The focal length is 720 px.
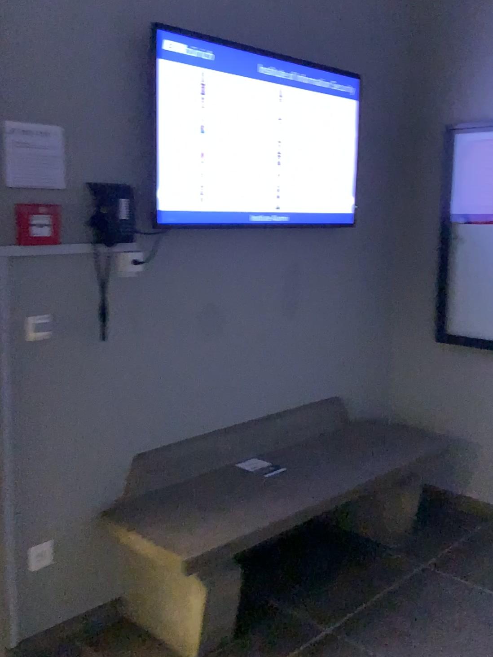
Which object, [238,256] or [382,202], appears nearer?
[238,256]

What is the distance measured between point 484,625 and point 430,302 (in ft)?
5.42

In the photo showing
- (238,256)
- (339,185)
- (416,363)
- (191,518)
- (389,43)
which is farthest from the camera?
(416,363)

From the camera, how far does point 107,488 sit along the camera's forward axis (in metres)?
2.71

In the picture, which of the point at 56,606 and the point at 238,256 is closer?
the point at 56,606

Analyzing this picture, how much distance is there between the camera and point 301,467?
310 cm

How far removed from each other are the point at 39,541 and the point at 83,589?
0.98 feet

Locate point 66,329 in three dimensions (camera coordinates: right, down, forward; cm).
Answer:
(-63, 0, 249)

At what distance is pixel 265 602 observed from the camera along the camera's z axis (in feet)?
9.47

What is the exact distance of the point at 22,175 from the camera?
2.28 meters

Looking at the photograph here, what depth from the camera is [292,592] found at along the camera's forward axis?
2.97m

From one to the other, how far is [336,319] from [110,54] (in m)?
1.76

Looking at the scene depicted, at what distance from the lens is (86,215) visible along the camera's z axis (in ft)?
8.08

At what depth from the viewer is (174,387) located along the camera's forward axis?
2.90m

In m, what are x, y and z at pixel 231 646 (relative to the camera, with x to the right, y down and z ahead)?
(-0.05, 1.13, 2.62)

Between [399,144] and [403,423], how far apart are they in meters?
1.51

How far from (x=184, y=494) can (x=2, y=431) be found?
751 millimetres

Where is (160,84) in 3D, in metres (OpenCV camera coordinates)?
(-0.31, -0.89, 2.57)

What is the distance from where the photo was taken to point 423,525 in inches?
141

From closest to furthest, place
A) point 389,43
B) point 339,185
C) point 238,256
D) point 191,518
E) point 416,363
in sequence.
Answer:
point 191,518, point 238,256, point 339,185, point 389,43, point 416,363

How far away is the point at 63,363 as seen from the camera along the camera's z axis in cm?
250

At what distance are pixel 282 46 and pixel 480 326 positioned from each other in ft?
5.56
